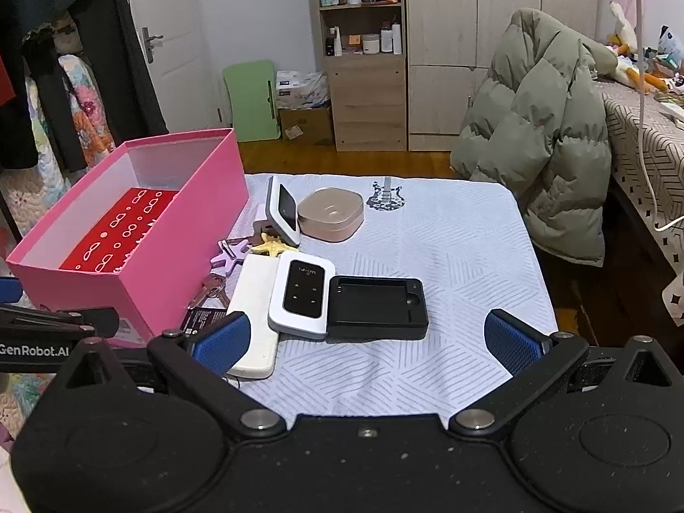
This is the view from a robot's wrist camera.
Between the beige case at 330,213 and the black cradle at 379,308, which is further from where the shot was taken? beige case
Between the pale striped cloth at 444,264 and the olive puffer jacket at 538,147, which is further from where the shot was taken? olive puffer jacket
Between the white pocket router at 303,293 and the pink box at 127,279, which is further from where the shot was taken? white pocket router
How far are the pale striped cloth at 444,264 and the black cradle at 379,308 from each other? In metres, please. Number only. 0.106
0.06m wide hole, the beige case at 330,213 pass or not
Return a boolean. False
